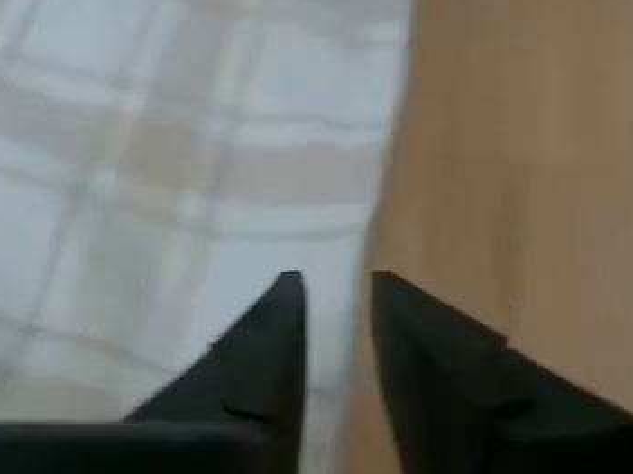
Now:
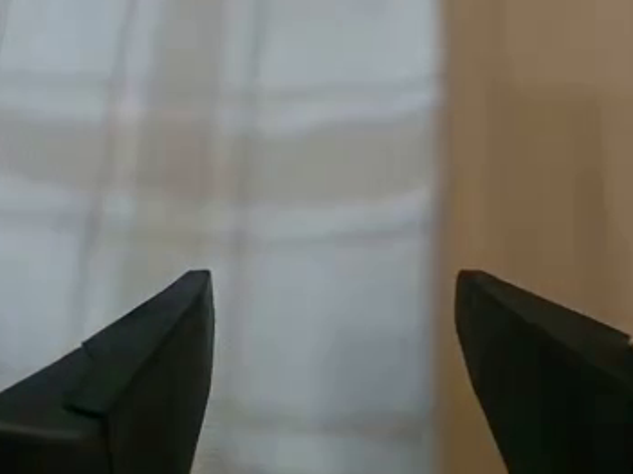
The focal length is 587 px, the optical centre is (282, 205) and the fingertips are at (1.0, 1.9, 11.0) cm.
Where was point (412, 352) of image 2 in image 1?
[334, 336]
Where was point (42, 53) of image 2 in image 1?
[62, 47]
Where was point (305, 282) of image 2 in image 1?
[255, 267]
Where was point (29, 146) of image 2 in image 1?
[36, 121]
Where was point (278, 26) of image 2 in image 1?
[268, 60]
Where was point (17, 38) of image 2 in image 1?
[43, 31]
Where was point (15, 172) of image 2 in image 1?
[19, 139]
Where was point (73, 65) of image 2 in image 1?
[86, 61]
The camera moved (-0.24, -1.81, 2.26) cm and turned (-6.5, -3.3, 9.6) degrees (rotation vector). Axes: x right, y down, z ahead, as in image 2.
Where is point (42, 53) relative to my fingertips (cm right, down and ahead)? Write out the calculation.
Match in image 1: (62, 47)
Lens distortion: small
With the camera's turn undone = (62, 47) rotated by (6.5, 3.3, -9.6) degrees = (64, 15)
Parallax in y = 15 - 53 = -38 px
Pixels from centre = 15 - 205 = -190 px
Depth = (focal length * move down - pixels from centre * move ahead) / parallax = (587 * (-1.81) - (-190) * 2.26) / (-38) = (-1062.47 - (-429.4)) / (-38) = -633.07 / (-38) = 16.7 cm
Right of the camera = (x - centre x) * depth / focal length = (42 - 282) * 16.7 / 587 = -6.8 cm
Down from the camera = (y - centre y) * depth / focal length = (53 - 205) * 16.7 / 587 = -4.3 cm
Offset = (right, down, depth) - fingertips = (-6.8, -4.3, 16.7) - (1.0, 1.9, 11.0) = (-7.8, -6.2, 5.7) cm
Is that point where the fingertips would close? no
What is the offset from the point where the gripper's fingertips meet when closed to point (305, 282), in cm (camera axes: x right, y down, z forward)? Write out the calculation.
Match in image 1: (255, 267)
Lens distortion: small
With the camera's turn undone = (255, 267) rotated by (6.5, 3.3, -9.6) degrees = (294, 201)
Parallax in y = 201 - 282 = -81 px
Pixels from centre = 201 - 205 = -4 px
Depth = (focal length * move down - pixels from centre * move ahead) / parallax = (587 * (-1.81) - (-4) * 2.26) / (-81) = (-1062.47 - (-9.04)) / (-81) = -1053.43 / (-81) = 13.0 cm
Right of the camera = (x - centre x) * depth / focal length = (305 - 282) * 13.0 / 587 = 0.5 cm
Down from the camera = (y - centre y) * depth / focal length = (282 - 205) * 13.0 / 587 = 1.7 cm
Offset = (right, down, depth) - fingertips = (0.5, 1.7, 13.0) - (1.0, 1.9, 11.0) = (-0.5, -0.2, 2.0) cm
Is that point where the fingertips would close? no
